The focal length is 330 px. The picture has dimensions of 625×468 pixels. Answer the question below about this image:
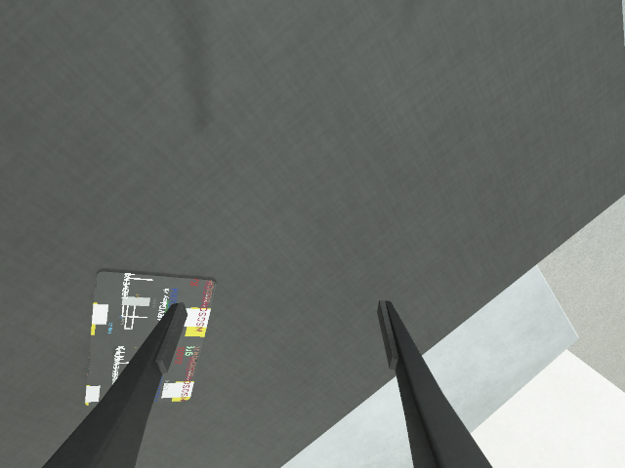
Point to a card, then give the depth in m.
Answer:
[133, 321], 0.169 m

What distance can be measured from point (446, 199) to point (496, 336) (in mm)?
156

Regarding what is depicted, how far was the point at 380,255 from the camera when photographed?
0.666 feet

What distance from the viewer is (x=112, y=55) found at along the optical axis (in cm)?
12.2

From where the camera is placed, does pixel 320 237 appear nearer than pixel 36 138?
No

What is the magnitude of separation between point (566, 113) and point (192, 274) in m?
0.235

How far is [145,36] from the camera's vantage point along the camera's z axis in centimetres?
12.2

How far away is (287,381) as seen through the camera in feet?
0.738

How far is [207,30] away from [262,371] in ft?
0.613

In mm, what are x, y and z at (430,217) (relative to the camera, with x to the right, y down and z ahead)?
(71, -10, 203)

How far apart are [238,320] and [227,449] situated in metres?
0.114

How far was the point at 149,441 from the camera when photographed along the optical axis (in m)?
0.208

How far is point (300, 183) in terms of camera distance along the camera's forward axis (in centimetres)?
16.6

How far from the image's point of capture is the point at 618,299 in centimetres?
218.4

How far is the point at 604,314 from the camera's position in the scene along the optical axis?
2.211 meters

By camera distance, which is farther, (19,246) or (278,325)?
(278,325)

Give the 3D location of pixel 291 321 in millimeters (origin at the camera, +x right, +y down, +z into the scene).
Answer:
(-13, 53, 203)

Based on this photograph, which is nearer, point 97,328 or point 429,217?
point 97,328
